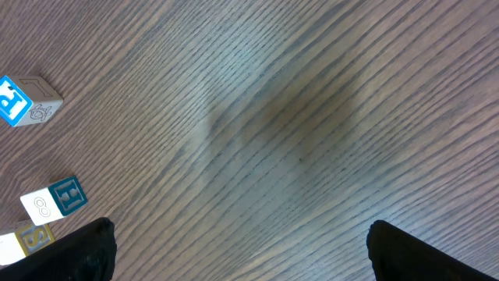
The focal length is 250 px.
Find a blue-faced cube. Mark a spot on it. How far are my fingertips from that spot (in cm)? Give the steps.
Where the fingertips would meet: pixel (246, 232), depth: about 9.5 cm
Blue-faced cube: pixel (30, 100), depth: about 20.3 cm
Ahead = object depth - fingertip depth = 20.3 - 9.5 = 10.8 cm
Right of the fingertips: about -17.6 cm
Down from the fingertips: about -6.7 cm
Straight-line distance = sqrt(ahead^2 + right^2 + down^2) = sqrt(10.8^2 + (-17.6)^2 + (-6.7)^2) = 21.7 cm
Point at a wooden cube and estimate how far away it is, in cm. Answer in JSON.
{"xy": [25, 237], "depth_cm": 23.9}
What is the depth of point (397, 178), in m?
0.208
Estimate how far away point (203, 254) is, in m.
0.246
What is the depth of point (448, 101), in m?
0.191
